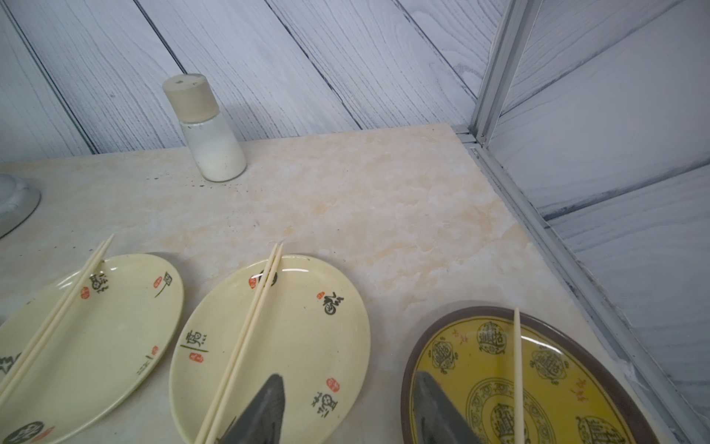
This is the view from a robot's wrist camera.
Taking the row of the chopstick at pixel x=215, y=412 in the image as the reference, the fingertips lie above it.
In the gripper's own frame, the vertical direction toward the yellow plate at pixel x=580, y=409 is down.
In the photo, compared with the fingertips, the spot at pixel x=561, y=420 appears lower.
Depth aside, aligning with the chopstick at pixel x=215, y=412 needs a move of 9.3 cm left and 8.8 cm down.
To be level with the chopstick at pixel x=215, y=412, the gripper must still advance 3.9 cm.
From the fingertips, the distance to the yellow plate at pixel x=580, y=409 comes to 17.2 cm.
